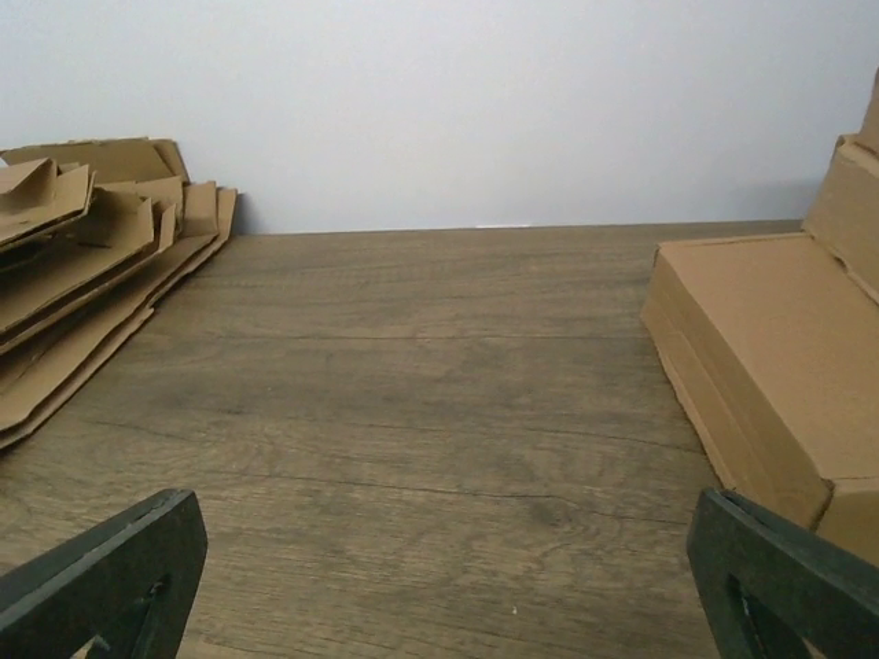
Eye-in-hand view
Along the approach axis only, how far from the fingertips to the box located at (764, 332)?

15.1 cm

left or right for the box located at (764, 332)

right

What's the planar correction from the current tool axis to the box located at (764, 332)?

right 14.7 cm, down 3.4 cm

